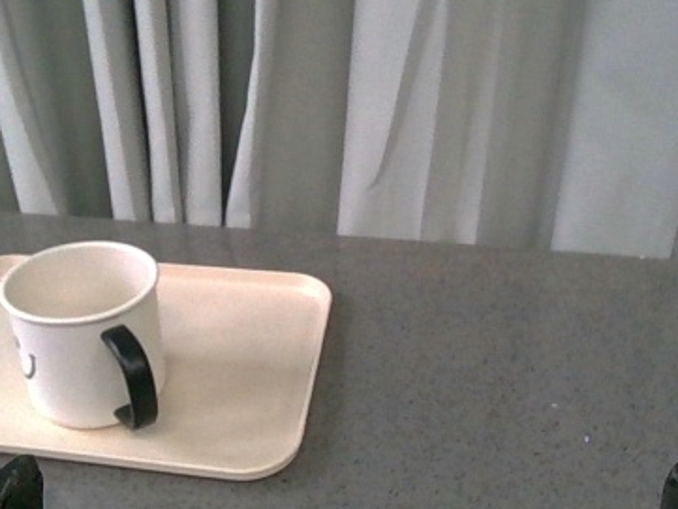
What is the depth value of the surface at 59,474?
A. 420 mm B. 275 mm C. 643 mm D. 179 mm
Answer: A. 420 mm
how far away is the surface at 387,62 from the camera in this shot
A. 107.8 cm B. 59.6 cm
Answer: B. 59.6 cm
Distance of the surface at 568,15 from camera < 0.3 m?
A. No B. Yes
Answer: A. No
